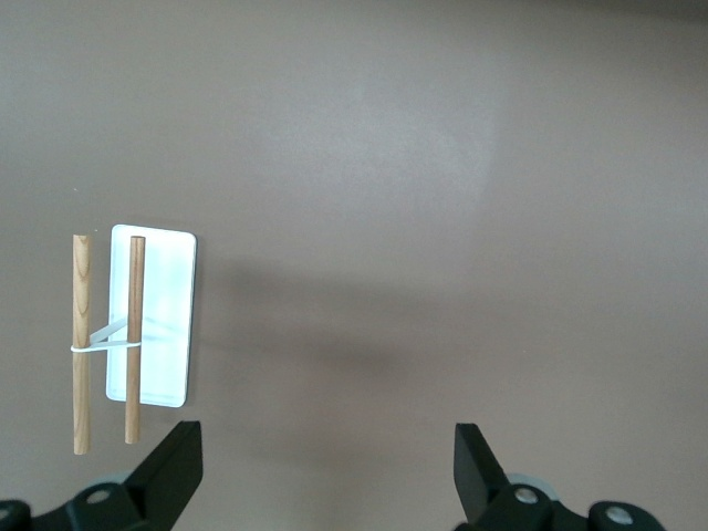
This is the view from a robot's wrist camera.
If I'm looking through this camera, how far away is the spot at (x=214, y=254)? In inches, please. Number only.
22

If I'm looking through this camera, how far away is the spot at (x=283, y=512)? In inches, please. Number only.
24

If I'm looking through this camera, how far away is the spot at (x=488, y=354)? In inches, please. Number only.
23

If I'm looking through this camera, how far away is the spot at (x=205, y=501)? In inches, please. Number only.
24

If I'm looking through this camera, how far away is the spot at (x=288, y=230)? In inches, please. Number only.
22

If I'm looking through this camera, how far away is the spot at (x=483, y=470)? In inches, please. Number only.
5

